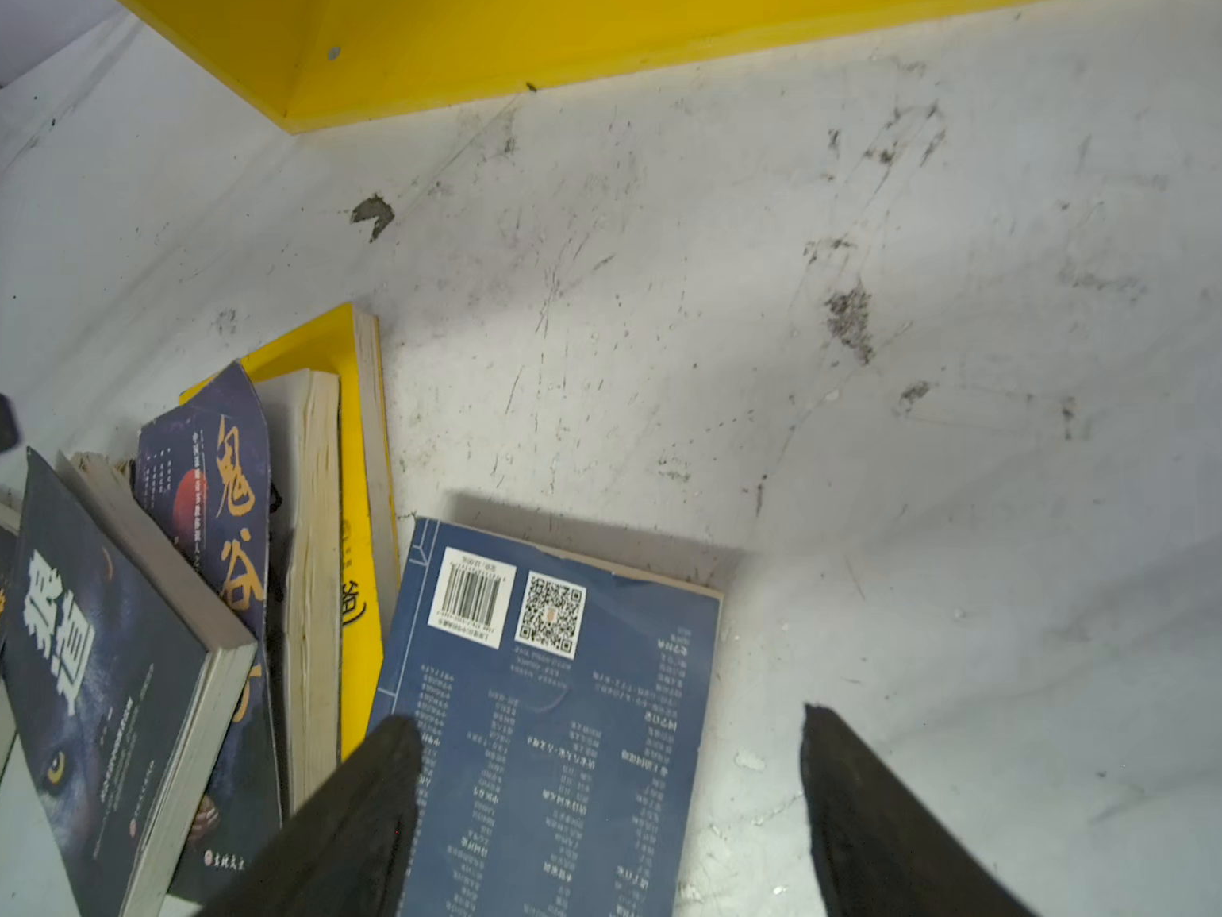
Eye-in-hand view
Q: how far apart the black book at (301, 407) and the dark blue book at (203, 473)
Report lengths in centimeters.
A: 7 cm
